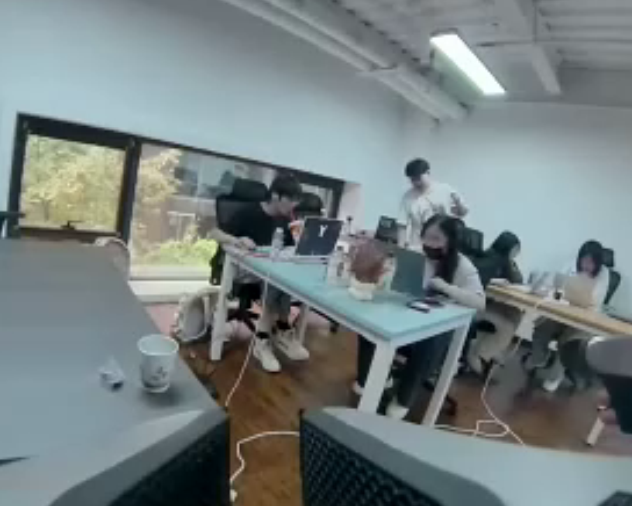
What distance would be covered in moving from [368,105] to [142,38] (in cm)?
229.6

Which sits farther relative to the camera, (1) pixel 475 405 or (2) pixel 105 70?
(1) pixel 475 405

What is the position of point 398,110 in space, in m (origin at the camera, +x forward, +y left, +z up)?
(3.793, -0.962, 1.608)

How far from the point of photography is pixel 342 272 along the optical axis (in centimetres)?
141.5

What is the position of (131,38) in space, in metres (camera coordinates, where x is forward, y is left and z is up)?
(1.789, 1.130, 1.371)

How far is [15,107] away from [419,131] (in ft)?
12.560

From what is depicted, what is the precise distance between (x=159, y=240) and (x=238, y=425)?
164.4cm

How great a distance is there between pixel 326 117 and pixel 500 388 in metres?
2.647

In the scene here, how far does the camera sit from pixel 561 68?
9.461ft

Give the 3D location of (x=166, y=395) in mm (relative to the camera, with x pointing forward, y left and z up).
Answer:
(528, 245, -243)

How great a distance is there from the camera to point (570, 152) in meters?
2.975

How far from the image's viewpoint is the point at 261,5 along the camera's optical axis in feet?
6.205

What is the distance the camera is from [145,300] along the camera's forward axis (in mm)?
2335

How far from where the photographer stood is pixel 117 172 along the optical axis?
2.157 metres

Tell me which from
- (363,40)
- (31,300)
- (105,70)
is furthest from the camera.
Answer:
(363,40)

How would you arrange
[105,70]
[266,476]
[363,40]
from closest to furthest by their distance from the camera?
1. [266,476]
2. [105,70]
3. [363,40]

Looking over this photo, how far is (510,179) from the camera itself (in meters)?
3.358

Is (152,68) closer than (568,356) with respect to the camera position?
Yes

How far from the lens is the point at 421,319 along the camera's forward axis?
1279 mm

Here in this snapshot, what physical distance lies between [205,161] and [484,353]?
8.551 ft

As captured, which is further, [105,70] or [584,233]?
[584,233]

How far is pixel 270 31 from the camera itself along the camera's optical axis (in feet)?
8.079

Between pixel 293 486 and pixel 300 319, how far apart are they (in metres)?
1.184
